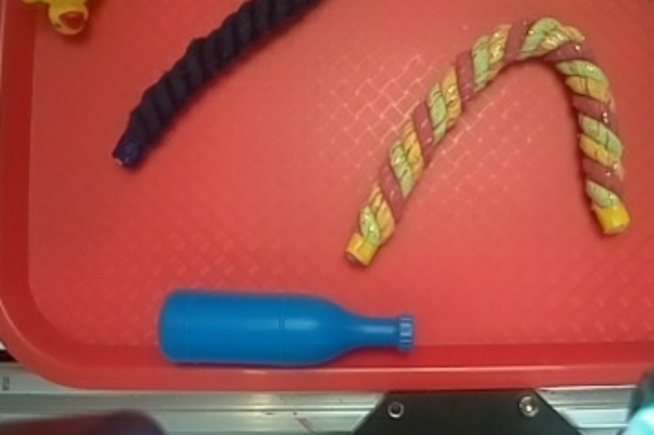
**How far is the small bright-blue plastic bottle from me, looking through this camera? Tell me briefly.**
Somewhere near 9.7 inches.

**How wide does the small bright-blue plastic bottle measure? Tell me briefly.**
About 1.2 inches, judging by the image.

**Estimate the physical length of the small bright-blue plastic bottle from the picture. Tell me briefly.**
Roughly 4.2 inches.

